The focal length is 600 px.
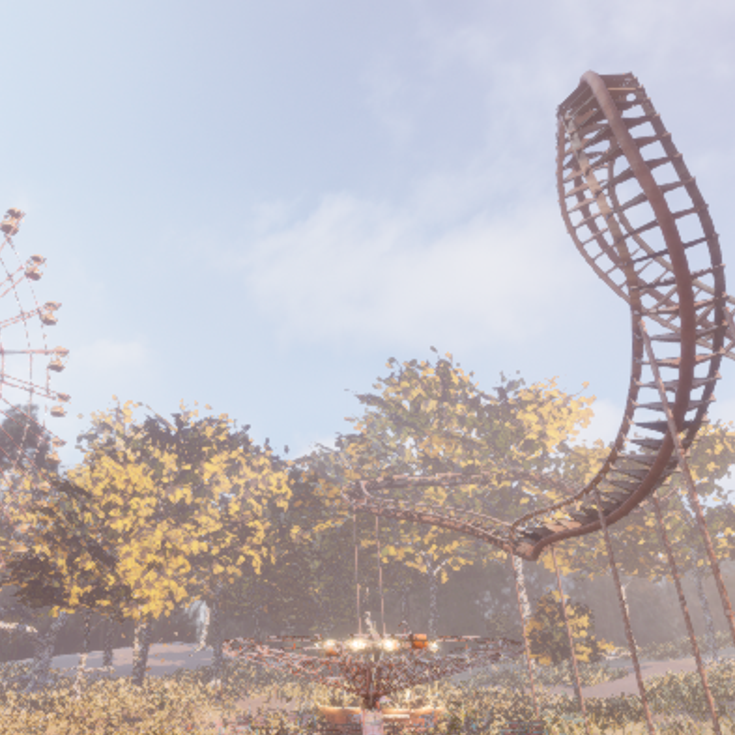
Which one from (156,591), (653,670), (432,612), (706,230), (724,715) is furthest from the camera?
(432,612)

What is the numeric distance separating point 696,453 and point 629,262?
48976mm

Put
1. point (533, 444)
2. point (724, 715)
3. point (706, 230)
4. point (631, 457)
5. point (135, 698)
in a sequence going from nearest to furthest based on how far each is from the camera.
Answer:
point (706, 230) < point (631, 457) < point (724, 715) < point (135, 698) < point (533, 444)

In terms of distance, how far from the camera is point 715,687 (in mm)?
40140

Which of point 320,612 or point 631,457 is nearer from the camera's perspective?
point 631,457

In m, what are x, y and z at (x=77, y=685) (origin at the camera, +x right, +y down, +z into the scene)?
(-22.10, 24.18, 41.96)

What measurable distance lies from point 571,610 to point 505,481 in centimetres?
2211

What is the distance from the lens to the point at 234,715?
49110 mm

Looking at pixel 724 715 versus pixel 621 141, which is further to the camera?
pixel 724 715

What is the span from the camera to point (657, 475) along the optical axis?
71.8 ft

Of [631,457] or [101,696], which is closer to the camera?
[631,457]

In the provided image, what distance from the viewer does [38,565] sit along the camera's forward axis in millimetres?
40504

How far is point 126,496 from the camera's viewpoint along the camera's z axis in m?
47.0

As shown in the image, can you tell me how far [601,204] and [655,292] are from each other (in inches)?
497

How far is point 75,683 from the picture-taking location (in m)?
42.0

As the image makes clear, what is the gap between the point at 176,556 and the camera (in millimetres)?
46337

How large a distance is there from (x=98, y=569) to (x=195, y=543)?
2302cm

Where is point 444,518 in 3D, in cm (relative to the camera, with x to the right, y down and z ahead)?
(463, 994, 4003)

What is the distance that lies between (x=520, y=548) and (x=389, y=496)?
149 ft

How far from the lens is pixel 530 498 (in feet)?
231

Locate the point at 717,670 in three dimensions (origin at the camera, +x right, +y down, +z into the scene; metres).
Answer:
(26.84, 23.97, 51.44)

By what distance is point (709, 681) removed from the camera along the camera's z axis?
41.8 m

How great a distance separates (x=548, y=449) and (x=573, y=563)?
46.2 ft
